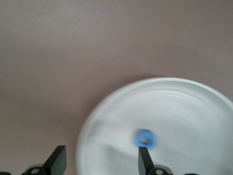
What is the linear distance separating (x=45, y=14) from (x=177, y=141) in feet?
0.746

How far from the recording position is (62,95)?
21.9 centimetres

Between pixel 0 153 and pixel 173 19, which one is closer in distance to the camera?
pixel 173 19

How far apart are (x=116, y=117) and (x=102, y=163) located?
0.208ft

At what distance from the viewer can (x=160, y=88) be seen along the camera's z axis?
0.647 feet

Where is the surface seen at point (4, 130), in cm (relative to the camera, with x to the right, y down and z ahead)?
(-15.5, 6.0, 23.0)

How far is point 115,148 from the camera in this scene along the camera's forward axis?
21.5 centimetres

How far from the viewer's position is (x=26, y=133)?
22.8 cm

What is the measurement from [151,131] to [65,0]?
0.633 ft

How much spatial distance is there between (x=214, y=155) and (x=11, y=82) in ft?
0.905

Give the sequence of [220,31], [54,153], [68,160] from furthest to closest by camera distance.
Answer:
[68,160]
[220,31]
[54,153]

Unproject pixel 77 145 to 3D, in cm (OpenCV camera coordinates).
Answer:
(-5.3, 7.8, 22.5)

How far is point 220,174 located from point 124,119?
0.445ft

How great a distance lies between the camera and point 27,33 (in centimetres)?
21.4

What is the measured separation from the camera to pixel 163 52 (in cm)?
20.5

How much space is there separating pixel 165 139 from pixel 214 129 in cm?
5.9

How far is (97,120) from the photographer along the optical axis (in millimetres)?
195

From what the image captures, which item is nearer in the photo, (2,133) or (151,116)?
(151,116)

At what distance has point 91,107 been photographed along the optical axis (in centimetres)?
21.8

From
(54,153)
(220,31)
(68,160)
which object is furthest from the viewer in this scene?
(68,160)

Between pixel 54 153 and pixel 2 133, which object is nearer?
pixel 54 153

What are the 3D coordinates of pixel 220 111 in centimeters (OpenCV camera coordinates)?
(11.8, 2.7, 19.2)

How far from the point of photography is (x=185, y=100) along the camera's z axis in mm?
201
